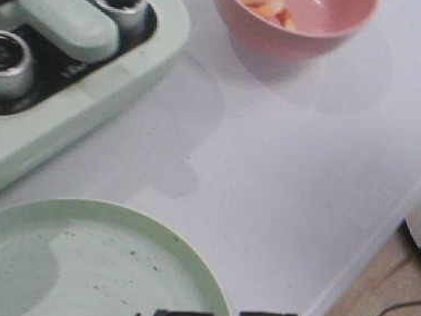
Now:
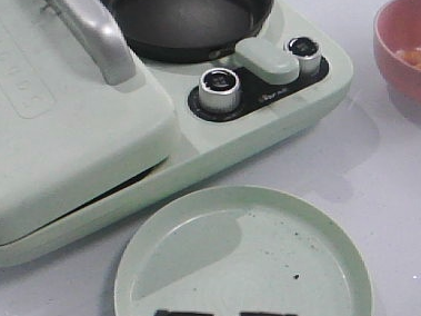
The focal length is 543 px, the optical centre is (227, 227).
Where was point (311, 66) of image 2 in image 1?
[134, 21]
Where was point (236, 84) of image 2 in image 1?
[24, 56]
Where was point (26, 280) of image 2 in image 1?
out of view
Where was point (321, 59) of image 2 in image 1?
[147, 9]
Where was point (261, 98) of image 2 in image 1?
[66, 71]
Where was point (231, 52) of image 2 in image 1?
[14, 0]
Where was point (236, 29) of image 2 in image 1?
out of view
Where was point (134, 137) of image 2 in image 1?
out of view
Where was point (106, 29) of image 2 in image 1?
out of view
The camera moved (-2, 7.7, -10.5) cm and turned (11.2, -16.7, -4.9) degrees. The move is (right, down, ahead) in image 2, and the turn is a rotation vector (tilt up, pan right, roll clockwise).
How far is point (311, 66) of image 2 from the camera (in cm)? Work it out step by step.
Match in image 1: (134, 21)
Lens distortion: small
With the camera's turn undone = (134, 21) rotated by (-11.2, 16.7, 4.9) degrees = (307, 136)
Disparity in y = 136 − 66 = 70 px
Pixels from centre = 136 − 227 = -91 px
Depth = (focal length × move down − pixels from centre × move ahead) ÷ disparity = (543 × 7.7 − (-91) × (-10.5)) ÷ 70 = (4181.1 − 955.5) ÷ 70 = 3225.6 ÷ 70 = 46.1 cm
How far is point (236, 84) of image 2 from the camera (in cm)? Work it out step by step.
Match in image 1: (24, 56)
Lens distortion: small
With the camera's turn undone = (24, 56) rotated by (-11.2, 16.7, 4.9) degrees = (205, 166)
Disparity in y = 166 − 84 = 82 px
Pixels from centre = 166 − 227 = -61 px
Depth = (focal length × move down − pixels from centre × move ahead) ÷ disparity = (543 × 7.7 − (-61) × (-10.5)) ÷ 82 = (4181.1 − 640.5) ÷ 82 = 3540.6 ÷ 82 = 43.2 cm
